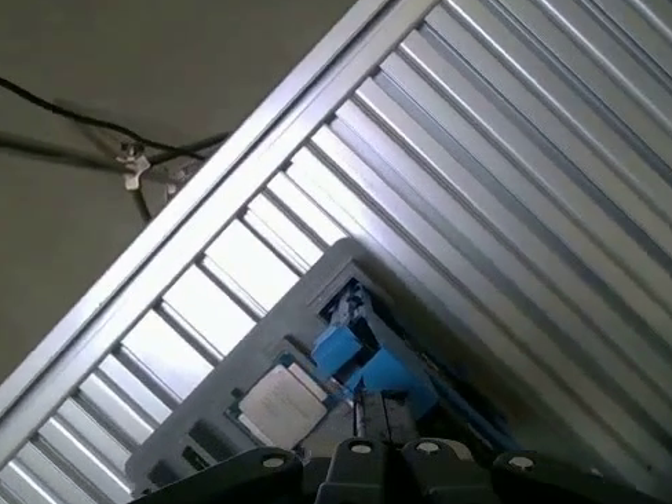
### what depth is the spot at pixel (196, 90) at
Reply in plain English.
Relative to the camera, the spot at pixel (196, 90) sits at a depth of 110.1 cm.

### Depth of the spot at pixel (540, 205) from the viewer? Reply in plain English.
The distance between the lens and the spot at pixel (540, 205) is 33.3 cm.

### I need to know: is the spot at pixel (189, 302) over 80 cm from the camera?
no

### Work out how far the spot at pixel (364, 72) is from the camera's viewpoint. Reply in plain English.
The camera's distance to the spot at pixel (364, 72) comes out to 33.2 cm.

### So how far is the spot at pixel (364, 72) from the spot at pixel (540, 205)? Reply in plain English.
The spot at pixel (364, 72) and the spot at pixel (540, 205) are 13.7 cm apart.

